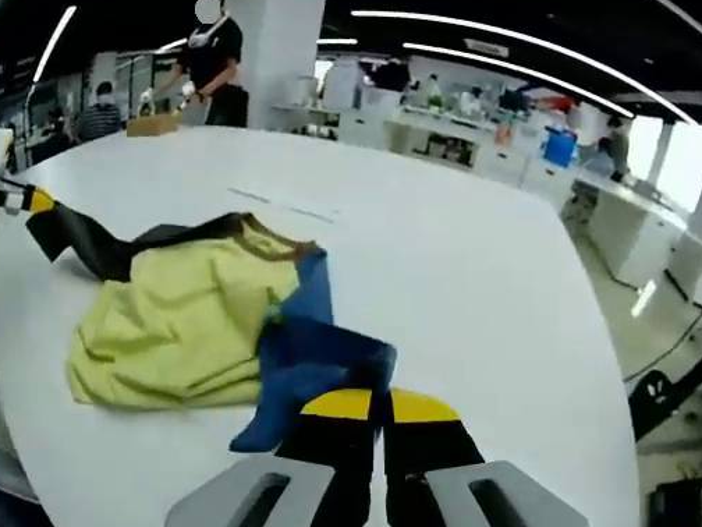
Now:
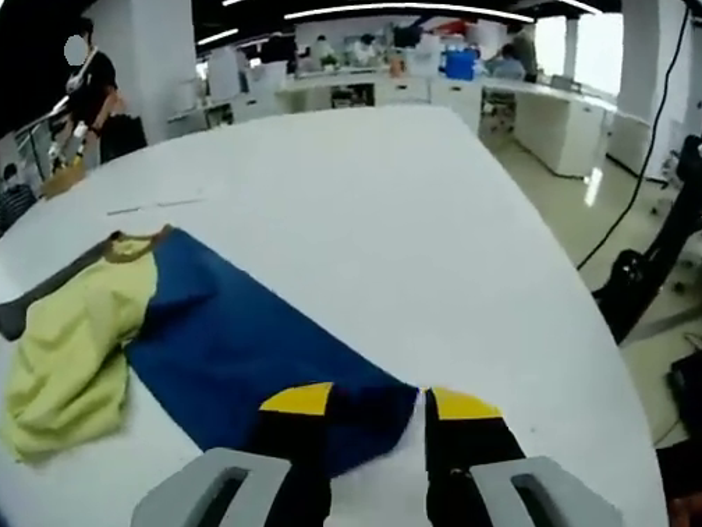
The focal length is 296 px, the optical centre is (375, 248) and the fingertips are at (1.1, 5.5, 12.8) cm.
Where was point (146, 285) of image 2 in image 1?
[289, 293]
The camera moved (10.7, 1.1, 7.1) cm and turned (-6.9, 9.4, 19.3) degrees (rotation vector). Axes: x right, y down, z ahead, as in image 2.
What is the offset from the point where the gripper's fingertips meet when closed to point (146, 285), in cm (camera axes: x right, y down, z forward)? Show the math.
Match in image 1: (289, 293)
Lens distortion: too large to triangulate
Estimated depth ≈ 23.6 cm
Right of the camera ≈ -23.5 cm
Down from the camera ≈ 3.8 cm
From the fingertips = (right, down, depth) - fingertips = (-23.5, 3.8, 23.6) - (1.1, 5.5, 12.8) = (-24.6, -1.7, 10.8) cm
Between the fingers? no
